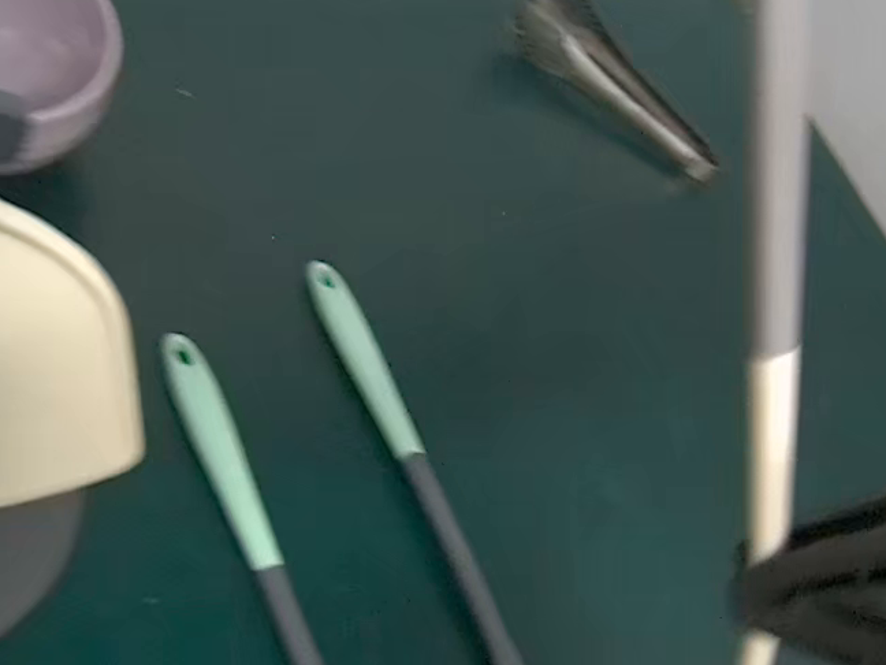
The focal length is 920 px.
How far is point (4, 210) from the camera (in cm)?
22.7
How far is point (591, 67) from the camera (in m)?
0.62
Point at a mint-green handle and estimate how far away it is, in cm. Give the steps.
Position in the image: (335, 304)
Endpoints: (313, 261), (412, 455)
Size in pixels = √((412 - 313)² + (455 - 261)²) = 218 px
Physical size ≈ 11.1 cm
Distance from the camera = focal length × physical size / size in pixels = 920 × 11.1 / 218 = 46.8 cm
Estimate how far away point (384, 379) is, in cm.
46.4
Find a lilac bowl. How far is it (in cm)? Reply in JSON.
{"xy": [43, 41], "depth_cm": 43.2}
